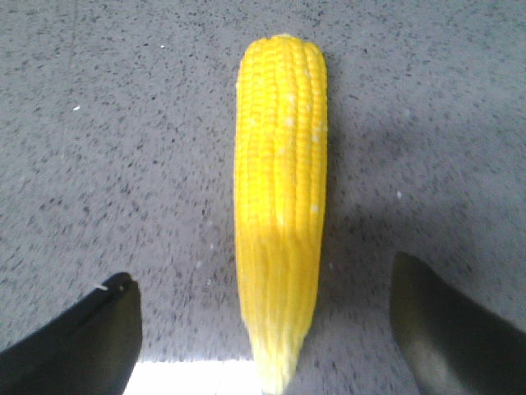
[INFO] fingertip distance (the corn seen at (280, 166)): 9.6 cm
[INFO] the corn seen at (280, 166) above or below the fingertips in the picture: above
